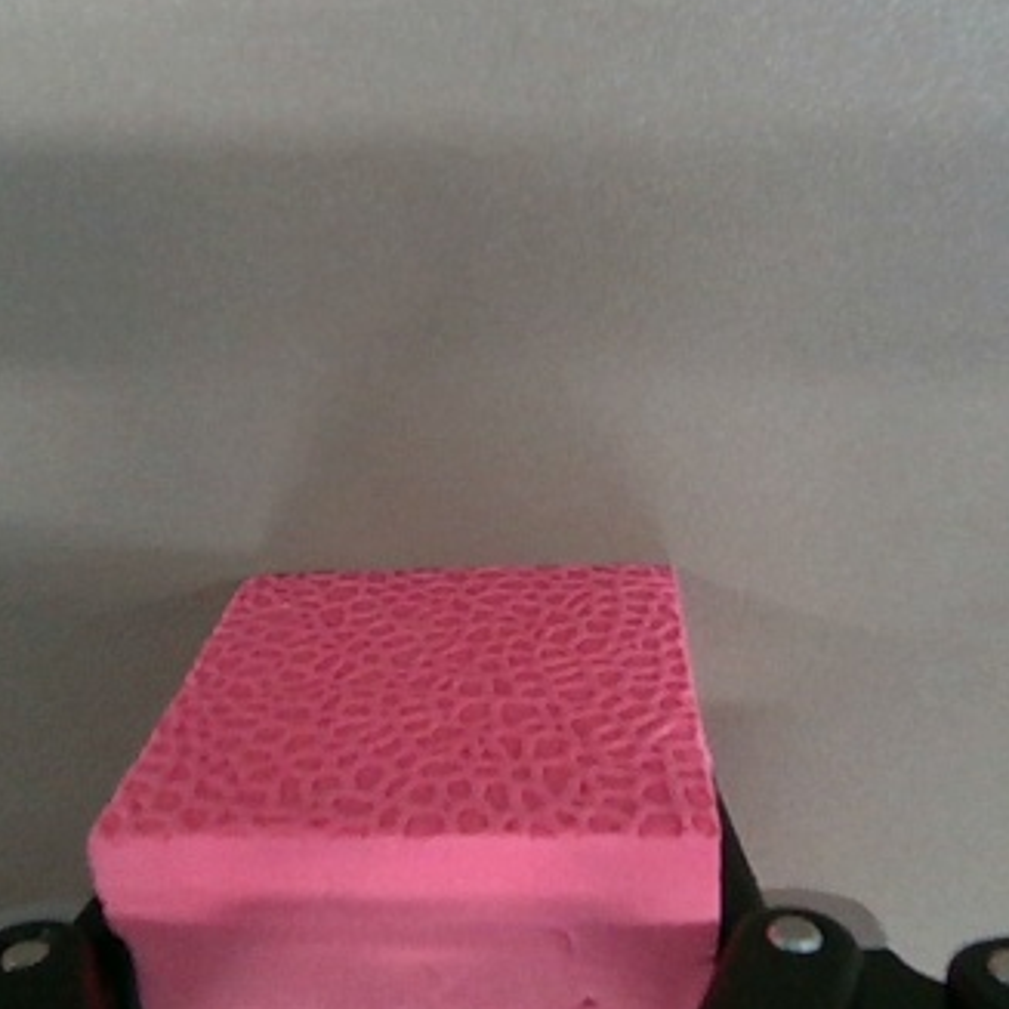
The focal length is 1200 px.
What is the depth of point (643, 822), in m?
0.114
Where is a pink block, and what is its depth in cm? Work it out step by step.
Pixel: (405, 853)
Edges: (91, 845), (717, 845)
Size in the image = 717 - 91 = 626 px
True size ≈ 6.0 cm
Distance from the camera = focal length * true size / size in the image = 1200 * 6.0 / 626 = 11.5 cm
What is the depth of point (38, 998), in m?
0.104
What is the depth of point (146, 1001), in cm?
11.9
